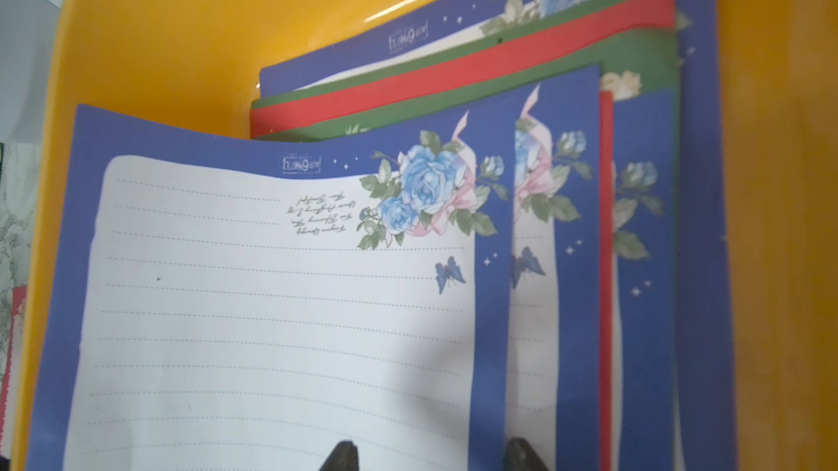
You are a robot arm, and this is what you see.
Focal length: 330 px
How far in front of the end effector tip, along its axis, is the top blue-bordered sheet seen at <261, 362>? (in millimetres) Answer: 33mm in the pointing direction.
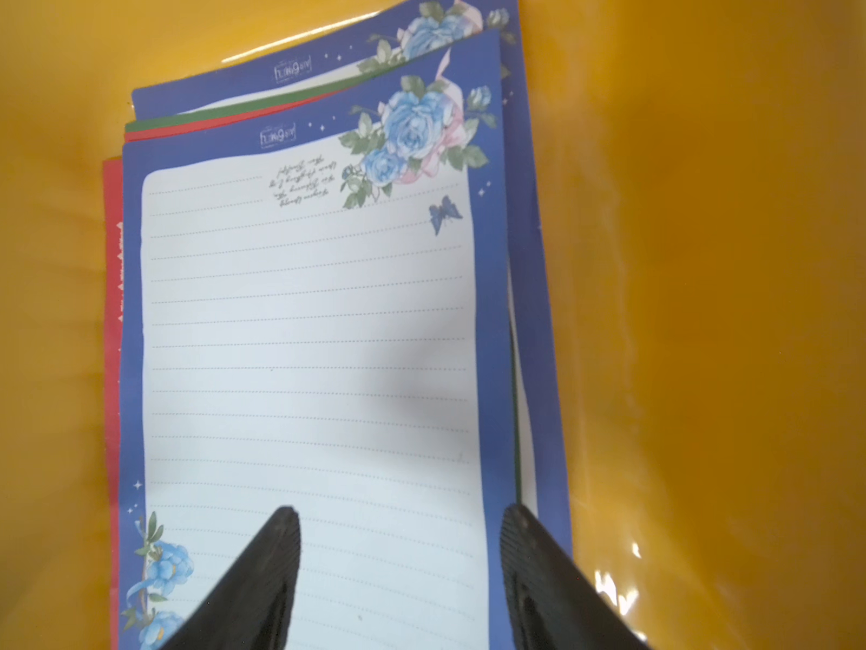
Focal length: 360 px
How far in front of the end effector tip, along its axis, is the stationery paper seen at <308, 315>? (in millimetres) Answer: 63mm in the pointing direction.
